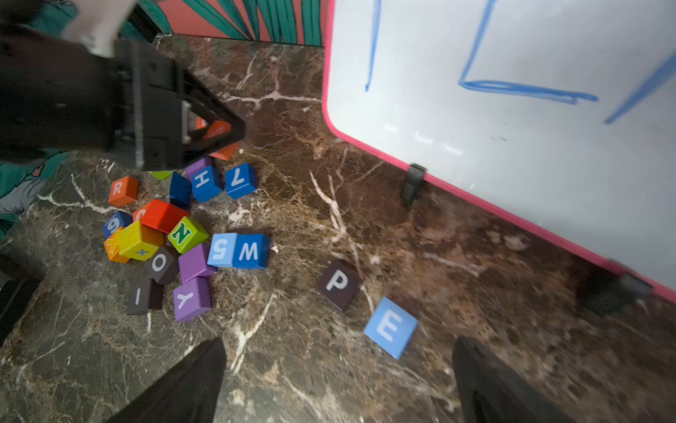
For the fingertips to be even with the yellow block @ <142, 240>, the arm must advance 15cm.
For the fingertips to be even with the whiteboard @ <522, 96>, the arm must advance 9cm.
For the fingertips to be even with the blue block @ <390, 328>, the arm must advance 6cm.
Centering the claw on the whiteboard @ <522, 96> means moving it 11cm right and 9cm up.
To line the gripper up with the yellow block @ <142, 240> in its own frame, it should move 21cm left and 5cm down.
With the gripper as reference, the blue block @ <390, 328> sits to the right.
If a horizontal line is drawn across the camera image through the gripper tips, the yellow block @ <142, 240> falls above it.
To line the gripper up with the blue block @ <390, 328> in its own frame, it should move 4cm right and 6cm down.
